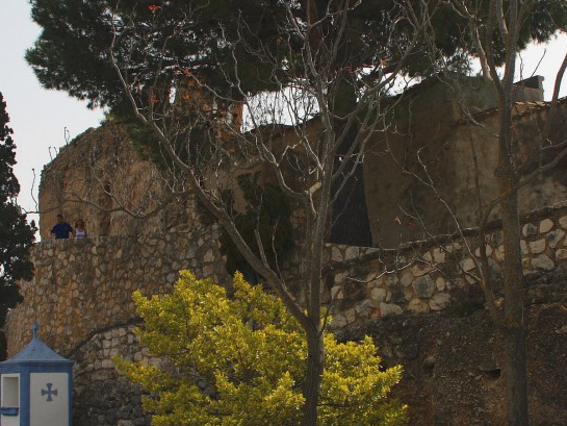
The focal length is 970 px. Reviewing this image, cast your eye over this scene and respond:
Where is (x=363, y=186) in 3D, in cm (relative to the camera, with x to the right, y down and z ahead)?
(126, -41, 1514)

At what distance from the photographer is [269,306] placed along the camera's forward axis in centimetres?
927

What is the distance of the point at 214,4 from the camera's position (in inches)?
490

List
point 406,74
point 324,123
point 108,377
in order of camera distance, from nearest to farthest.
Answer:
point 324,123
point 406,74
point 108,377

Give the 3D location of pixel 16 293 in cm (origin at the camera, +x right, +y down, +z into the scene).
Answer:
(-436, 131, 1602)

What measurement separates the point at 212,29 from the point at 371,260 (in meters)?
4.38

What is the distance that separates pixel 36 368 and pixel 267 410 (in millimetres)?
6716

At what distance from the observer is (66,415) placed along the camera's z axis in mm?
13802

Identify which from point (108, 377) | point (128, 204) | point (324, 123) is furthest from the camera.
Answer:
point (128, 204)

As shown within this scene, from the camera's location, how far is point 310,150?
8.06 metres

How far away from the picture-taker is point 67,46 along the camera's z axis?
13680 millimetres

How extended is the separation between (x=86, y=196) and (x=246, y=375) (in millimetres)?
19302

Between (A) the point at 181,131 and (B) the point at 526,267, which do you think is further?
(A) the point at 181,131

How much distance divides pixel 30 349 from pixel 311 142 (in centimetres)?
516

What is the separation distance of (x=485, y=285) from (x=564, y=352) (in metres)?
0.90

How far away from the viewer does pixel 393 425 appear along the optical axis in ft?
27.4

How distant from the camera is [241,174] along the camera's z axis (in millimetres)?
14874

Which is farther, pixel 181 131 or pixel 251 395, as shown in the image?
pixel 181 131

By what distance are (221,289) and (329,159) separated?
2.33 meters

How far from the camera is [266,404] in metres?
7.81

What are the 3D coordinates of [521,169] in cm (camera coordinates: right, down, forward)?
(205, -38, 828)

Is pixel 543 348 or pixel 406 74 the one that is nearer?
pixel 543 348

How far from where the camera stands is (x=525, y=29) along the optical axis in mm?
13668
